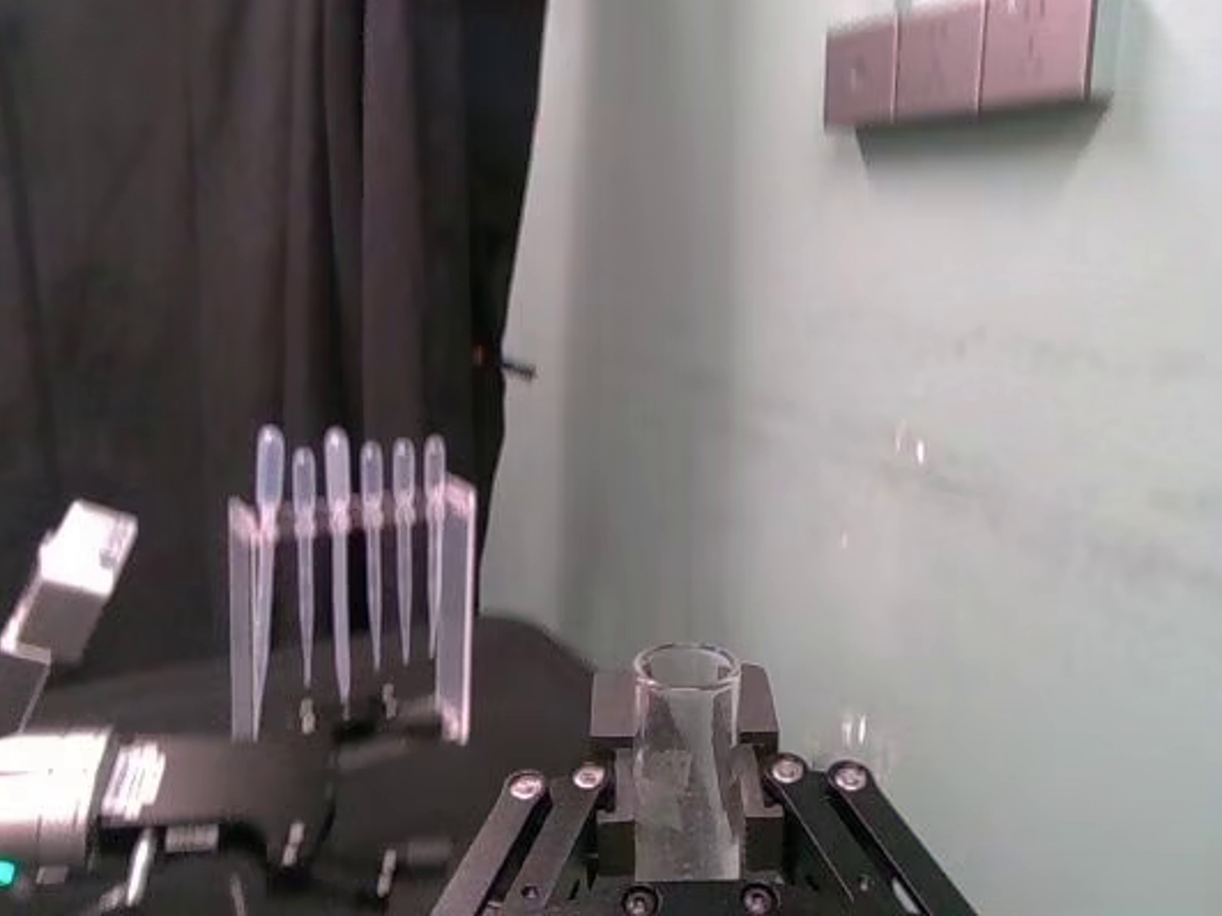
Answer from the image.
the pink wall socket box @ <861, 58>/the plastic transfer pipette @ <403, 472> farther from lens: The pink wall socket box.
